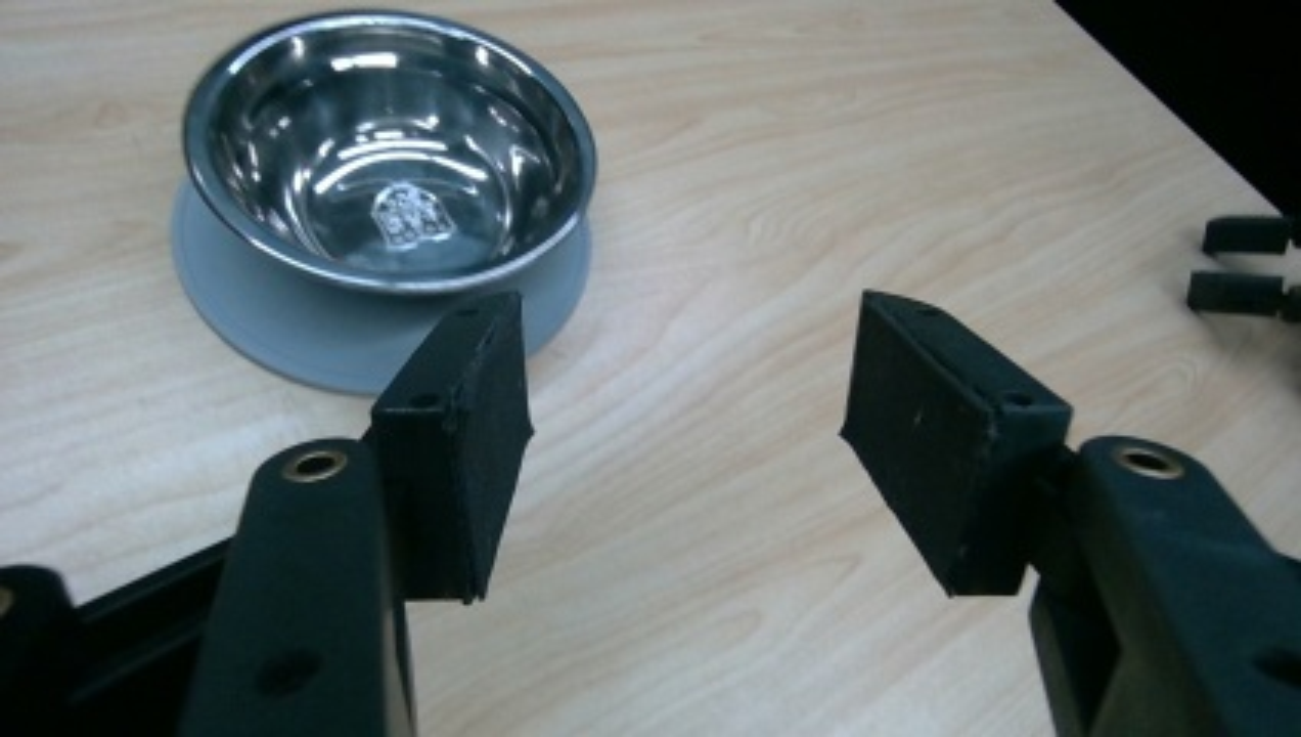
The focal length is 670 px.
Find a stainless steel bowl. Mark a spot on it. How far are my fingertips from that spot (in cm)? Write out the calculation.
Where the fingertips would meet: at (680, 340), depth ≈ 10.8 cm
Stainless steel bowl: at (391, 145), depth ≈ 28.2 cm
Forward = object depth - fingertip depth = 28.2 - 10.8 = 17.4 cm
Right of the fingertips ≈ -11.5 cm
Down from the fingertips ≈ -9.0 cm
Straight-line distance = √(forward² + right² + down²) = √(17.4² + (-11.5)² + (-9.0)²) = 22.7 cm
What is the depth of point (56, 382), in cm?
21.3
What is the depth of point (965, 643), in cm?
25.2
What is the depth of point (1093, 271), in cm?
39.0
